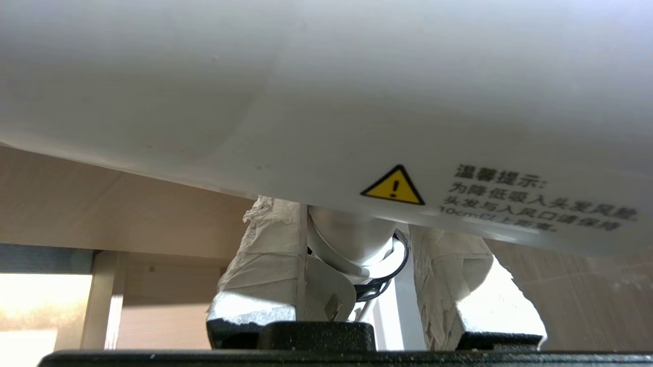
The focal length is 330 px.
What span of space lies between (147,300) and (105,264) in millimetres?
138

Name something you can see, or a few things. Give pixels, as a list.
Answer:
- hair dryer (327, 101)
- yellow warning triangle (393, 185)

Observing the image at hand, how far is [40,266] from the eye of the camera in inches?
22.91

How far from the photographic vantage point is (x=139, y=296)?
680 mm

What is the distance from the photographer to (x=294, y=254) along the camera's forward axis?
0.303ft

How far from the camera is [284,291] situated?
0.275 ft

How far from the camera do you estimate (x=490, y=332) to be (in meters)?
0.08

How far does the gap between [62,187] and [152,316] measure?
492 millimetres

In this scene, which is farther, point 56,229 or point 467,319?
point 56,229

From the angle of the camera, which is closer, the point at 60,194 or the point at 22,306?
the point at 60,194

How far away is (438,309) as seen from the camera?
0.09 metres

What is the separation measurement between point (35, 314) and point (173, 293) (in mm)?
233

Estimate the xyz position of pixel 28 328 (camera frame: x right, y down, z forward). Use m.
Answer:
(-0.489, 0.242, 0.541)

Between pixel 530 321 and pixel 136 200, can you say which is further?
pixel 136 200

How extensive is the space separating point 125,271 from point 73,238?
0.938ft

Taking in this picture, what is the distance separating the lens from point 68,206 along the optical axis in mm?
337

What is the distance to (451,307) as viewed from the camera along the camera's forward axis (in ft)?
0.28

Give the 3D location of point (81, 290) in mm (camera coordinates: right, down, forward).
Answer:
(-452, 204, 607)
